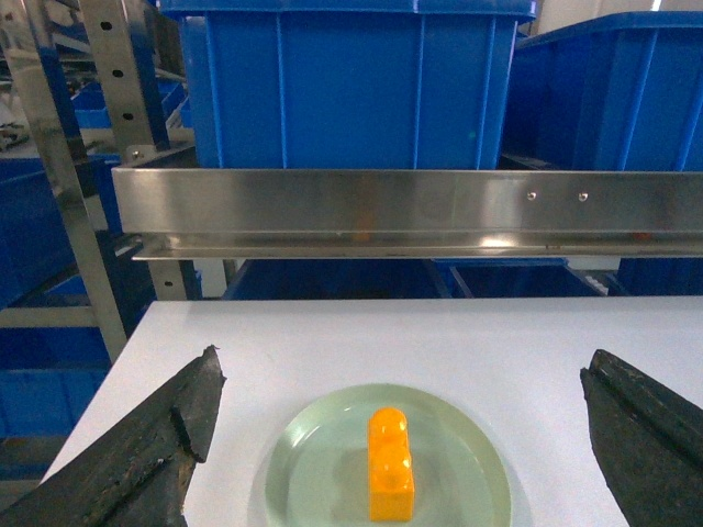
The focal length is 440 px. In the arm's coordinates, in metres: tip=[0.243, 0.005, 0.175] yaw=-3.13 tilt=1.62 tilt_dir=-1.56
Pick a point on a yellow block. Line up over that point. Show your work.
Yellow block: pixel (391, 467)
Where the gripper would land: below the picture
Error right in the picture ~ 0.012 m
Error up in the picture ~ 0.124 m
Picture right, in the arm's axes = (cos(yaw), sin(yaw)) = (cos(-3.13), sin(-3.13)) = (-1.000, -0.012)
Picture up, in the arm's axes = (-sin(yaw), cos(yaw)) = (0.012, -1.000)
Move = error right * picture right + error up * picture up = 0.012 * (-1.000, -0.012) + 0.124 * (0.012, -1.000) = (-0.011, -0.124) m
New position = tip + move = (0.243, 0.005) + (-0.011, -0.124) = (0.232, -0.119) m
Distance to move = sqrt((-0.011)**2 + (-0.124)**2) = 0.124 m
Already lined up (within 0.02 m)? 0.124 >= 0.02, so no
